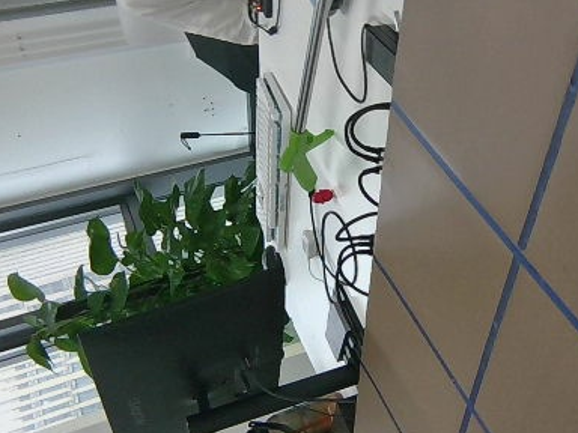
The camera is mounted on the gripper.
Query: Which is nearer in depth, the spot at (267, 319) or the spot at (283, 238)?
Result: the spot at (267, 319)
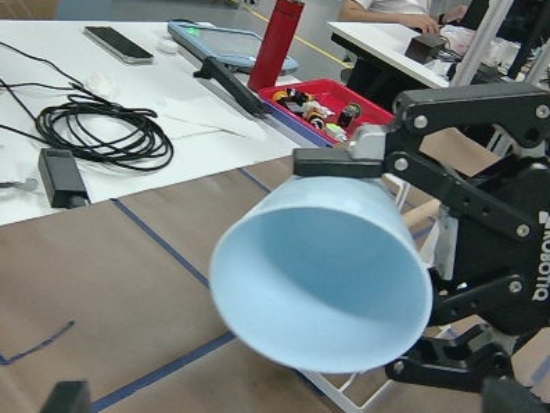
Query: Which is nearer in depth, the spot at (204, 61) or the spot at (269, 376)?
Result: the spot at (269, 376)
